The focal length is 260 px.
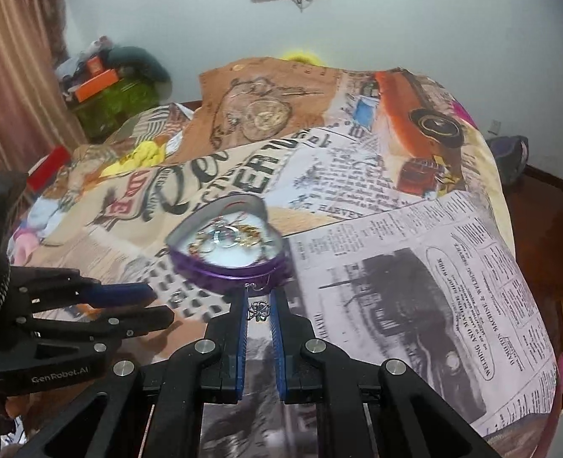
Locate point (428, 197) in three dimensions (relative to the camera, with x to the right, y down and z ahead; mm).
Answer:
(179, -38, 278)

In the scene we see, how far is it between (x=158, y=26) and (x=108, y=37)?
378 millimetres

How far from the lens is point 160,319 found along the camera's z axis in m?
0.16

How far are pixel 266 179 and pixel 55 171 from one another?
3.965ft

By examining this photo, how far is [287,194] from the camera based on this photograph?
0.998ft

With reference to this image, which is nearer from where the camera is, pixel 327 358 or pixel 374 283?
pixel 327 358

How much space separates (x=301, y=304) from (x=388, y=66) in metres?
1.44

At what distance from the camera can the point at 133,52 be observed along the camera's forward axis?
1146mm

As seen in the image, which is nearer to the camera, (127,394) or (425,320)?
(127,394)

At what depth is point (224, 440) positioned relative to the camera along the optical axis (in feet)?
0.34

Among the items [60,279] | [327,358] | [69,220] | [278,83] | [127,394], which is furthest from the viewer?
[278,83]

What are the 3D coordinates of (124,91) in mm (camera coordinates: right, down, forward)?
(-966, -883, 1251)

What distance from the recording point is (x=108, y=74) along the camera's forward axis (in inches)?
42.54

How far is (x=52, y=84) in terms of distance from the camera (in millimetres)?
1047

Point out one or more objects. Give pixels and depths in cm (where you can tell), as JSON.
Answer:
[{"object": "green box", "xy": [115, 101], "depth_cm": 121.3}, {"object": "yellow cloth", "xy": [140, 156], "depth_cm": 59.7}, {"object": "small silver flower-shaped pendant", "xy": [260, 310]}]

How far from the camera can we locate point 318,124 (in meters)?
0.48

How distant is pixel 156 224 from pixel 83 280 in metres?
0.16

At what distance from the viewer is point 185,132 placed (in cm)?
66.7
